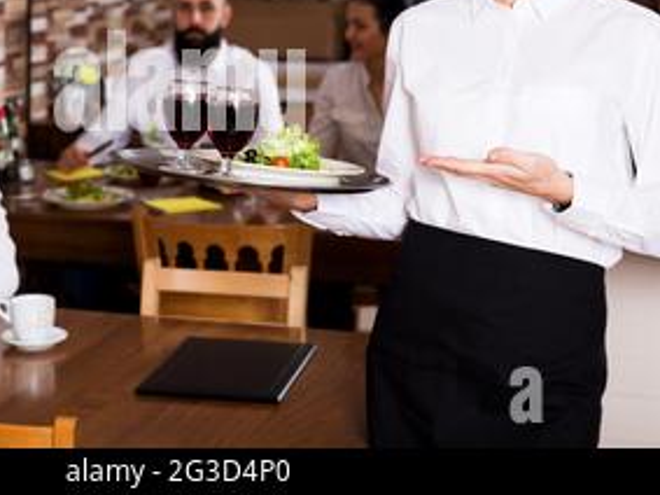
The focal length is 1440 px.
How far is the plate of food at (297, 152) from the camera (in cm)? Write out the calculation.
Endpoints: (238, 156), (365, 173)
Real size ≈ 21.3 cm
Size in the image = √((365 - 238)² + (173 - 156)²) = 128 px
Distance from the camera = focal length × real size / size in the image = 1440 × 21.3 / 128 = 239.6 cm
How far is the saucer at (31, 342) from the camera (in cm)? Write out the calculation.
Endpoints: (1, 339), (68, 335)
Real size ≈ 12.6 cm
Size in the image = √((68 - 1)² + (339 - 335)²) = 67 px
Distance from the camera = focal length × real size / size in the image = 1440 × 12.6 / 67 = 270.8 cm
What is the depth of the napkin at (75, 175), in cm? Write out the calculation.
Endpoints: (47, 176), (104, 172)
Real size ≈ 17.5 cm
Size in the image = √((104 - 47)² + (176 - 172)²) = 57 px
Distance from the camera = focal length × real size / size in the image = 1440 × 17.5 / 57 = 442.1 cm
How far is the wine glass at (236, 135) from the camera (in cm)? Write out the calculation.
Endpoints: (232, 88), (227, 173)
Real size ≈ 13.6 cm
Size in the image = √((232 - 227)² + (173 - 88)²) = 85 px
Distance from the camera = focal length × real size / size in the image = 1440 × 13.6 / 85 = 230.4 cm
